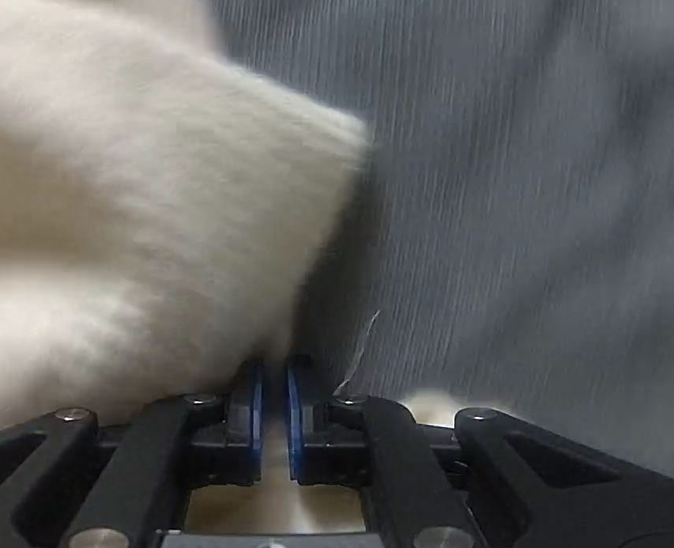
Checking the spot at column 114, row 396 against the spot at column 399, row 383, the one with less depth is the spot at column 114, row 396.
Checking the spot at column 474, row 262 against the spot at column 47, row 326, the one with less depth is the spot at column 47, row 326.
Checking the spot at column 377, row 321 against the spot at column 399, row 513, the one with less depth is the spot at column 399, row 513.
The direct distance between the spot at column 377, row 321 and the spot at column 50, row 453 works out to 3.6 inches.
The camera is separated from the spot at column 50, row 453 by 2.7 inches.
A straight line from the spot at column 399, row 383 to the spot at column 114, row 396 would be 3.0 inches long.
